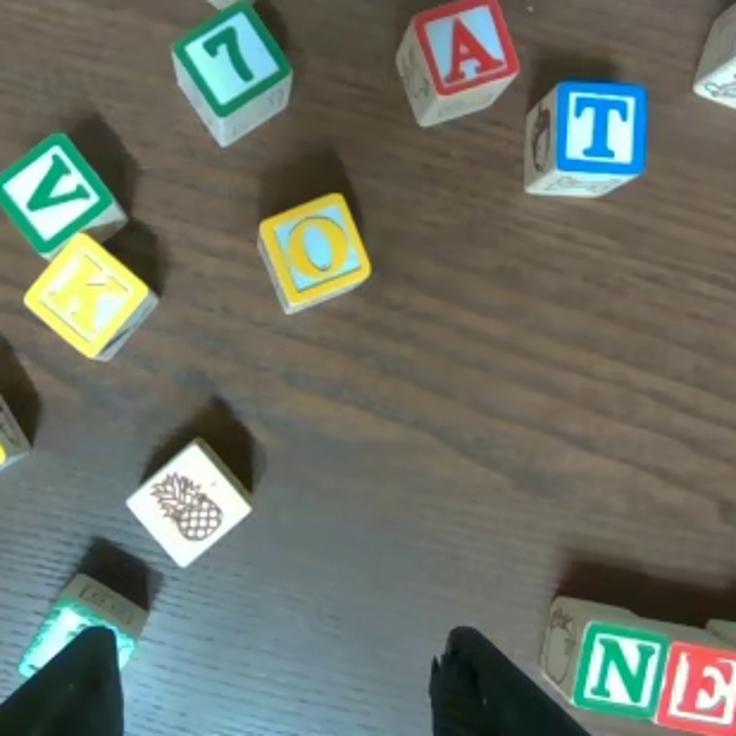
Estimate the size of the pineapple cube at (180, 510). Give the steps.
True span: about 3.3 cm
Endpoints: (150, 536), (229, 470)
Span in the image = sqrt((229 - 150)^2 + (536 - 470)^2) = 103 px
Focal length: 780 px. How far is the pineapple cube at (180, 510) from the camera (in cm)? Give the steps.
Distance from the camera = focal length * true span / span in the image = 780 * 3.3 / 103 = 25.0 cm
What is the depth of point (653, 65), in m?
0.285
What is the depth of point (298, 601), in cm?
28.4
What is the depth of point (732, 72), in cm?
26.4
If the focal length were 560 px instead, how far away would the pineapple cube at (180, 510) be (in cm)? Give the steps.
Distance from the camera = focal length * true span / span in the image = 560 * 3.3 / 103 = 17.9 cm
